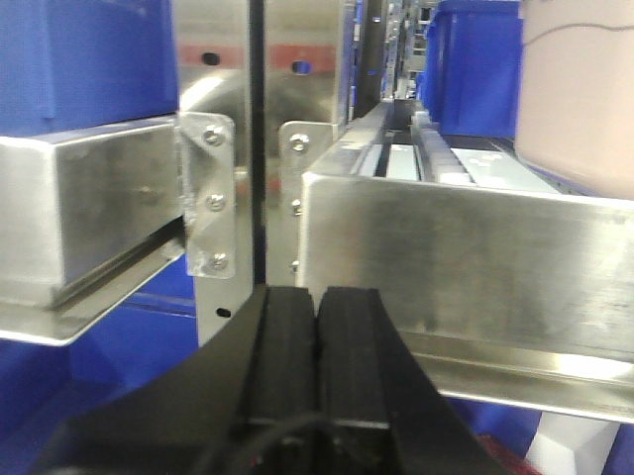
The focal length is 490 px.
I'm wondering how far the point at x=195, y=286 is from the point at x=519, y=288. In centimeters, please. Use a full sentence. The direct distance between the point at x=519, y=288 and the point at x=195, y=286 works out to 24.3 centimeters.
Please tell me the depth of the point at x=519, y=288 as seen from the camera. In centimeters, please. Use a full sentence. The image puts the point at x=519, y=288 at a depth of 20.0 centimeters.
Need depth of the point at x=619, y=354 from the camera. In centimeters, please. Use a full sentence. Measured from the camera, the point at x=619, y=354 is 20.5 centimeters away.
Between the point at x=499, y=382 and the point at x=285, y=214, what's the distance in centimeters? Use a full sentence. From the point at x=499, y=382 to the point at x=285, y=214 it is 17.5 centimeters.
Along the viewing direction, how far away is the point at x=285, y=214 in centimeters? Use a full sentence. From the viewpoint of this photo, the point at x=285, y=214 is 34.4 centimeters away.
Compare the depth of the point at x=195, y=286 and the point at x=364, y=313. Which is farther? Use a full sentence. Measured from the camera, the farther of the point at x=195, y=286 and the point at x=364, y=313 is the point at x=195, y=286.
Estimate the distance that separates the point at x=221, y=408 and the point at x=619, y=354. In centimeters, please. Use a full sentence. The actual distance between the point at x=221, y=408 and the point at x=619, y=354 is close to 20.2 centimeters.
